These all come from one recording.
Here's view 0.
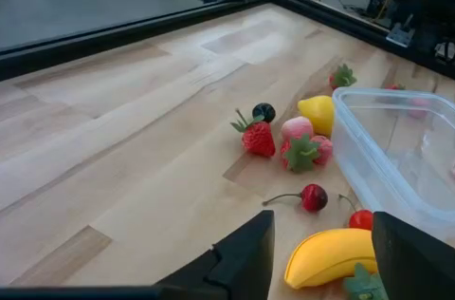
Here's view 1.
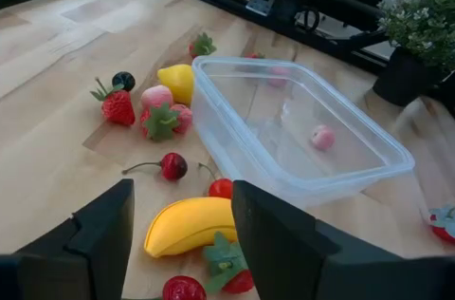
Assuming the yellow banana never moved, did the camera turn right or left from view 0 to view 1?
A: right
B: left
A
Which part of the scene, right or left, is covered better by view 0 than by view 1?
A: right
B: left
B
